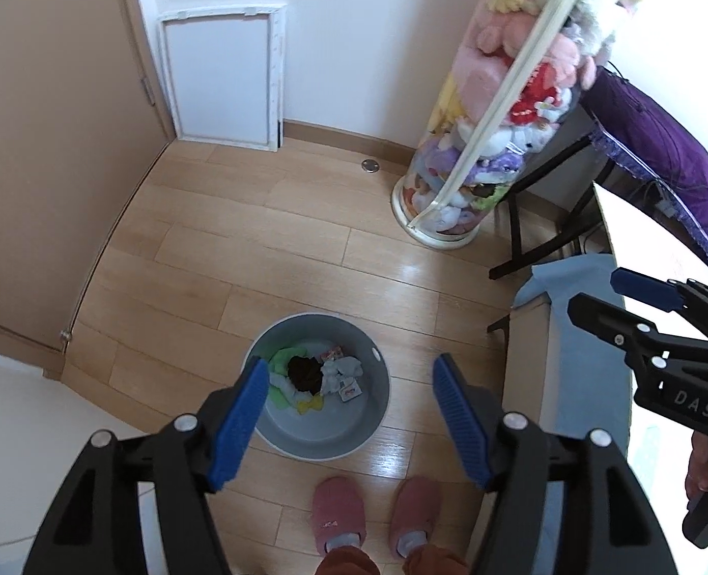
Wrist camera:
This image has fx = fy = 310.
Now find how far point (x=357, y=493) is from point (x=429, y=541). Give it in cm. 21.9
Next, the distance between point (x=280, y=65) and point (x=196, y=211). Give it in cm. 47.1
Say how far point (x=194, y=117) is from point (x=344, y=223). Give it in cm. 62.6
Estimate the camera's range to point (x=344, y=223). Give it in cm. 84.4
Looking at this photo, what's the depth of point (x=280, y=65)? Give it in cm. 65.6
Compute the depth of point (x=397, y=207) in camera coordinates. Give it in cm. 86.3
